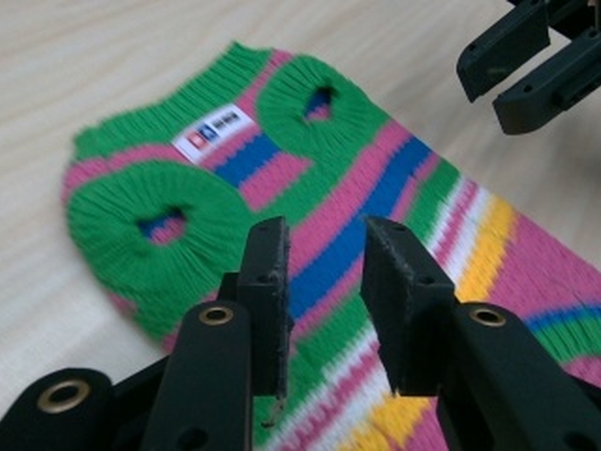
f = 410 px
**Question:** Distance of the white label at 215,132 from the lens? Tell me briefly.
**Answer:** 18.5 centimeters from the camera.

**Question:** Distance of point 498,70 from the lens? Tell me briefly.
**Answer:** 17.9 centimeters from the camera.

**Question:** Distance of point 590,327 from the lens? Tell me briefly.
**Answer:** 18.2 centimeters from the camera.

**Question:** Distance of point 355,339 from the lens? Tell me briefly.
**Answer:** 15.3 centimeters from the camera.

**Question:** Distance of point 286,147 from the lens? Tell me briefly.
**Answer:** 19.4 centimeters from the camera.

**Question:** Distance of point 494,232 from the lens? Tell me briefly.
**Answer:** 20.1 centimeters from the camera.

